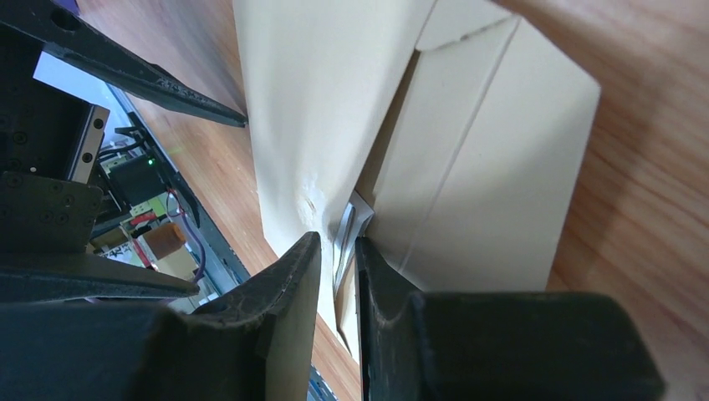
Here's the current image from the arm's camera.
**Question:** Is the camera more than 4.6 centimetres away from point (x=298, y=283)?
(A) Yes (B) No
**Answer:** (A)

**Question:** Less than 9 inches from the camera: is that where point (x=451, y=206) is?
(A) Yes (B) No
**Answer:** (A)

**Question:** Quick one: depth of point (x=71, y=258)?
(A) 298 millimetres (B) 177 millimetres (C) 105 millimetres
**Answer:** (B)

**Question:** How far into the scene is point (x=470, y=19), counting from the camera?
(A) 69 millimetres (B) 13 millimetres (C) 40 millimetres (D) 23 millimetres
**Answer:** (A)

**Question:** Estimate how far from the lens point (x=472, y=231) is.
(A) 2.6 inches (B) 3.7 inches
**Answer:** (B)

